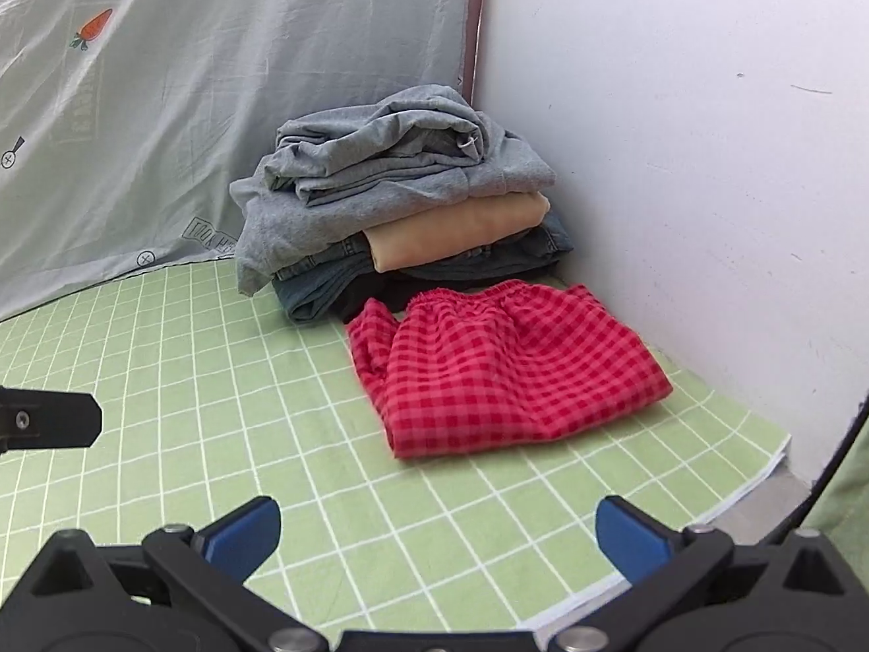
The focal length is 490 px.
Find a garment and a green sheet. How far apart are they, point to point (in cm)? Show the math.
Garment: pixel (517, 362), depth: about 43.6 cm
Green sheet: pixel (225, 404), depth: about 41.2 cm
Offset in the image plane: about 26.6 cm
Depth offset = 43.6 - 41.2 = 2.4 cm
Distance = sqrt(offset in the image plane^2 + depth offset^2) = sqrt(26.6^2 + 2.4^2) = 26.7 cm
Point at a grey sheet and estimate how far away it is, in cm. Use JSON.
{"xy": [283, 231], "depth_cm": 44.8}
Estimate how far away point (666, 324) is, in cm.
48.3
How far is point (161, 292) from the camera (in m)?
0.596
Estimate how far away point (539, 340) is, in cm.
47.0
